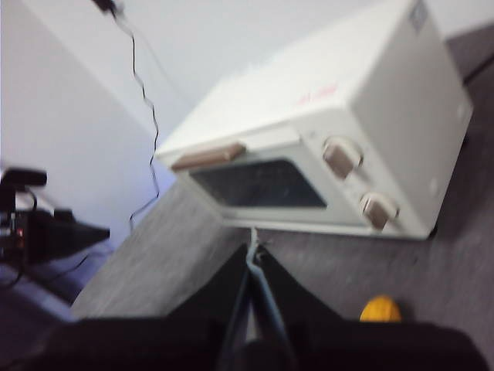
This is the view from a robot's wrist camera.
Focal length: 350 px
- the brown handle at (x=220, y=154) L-R distance from jaws: 0.034 m to the left
- approach-axis distance from the fingertips to the brown handle at (x=220, y=154): 0.239 m
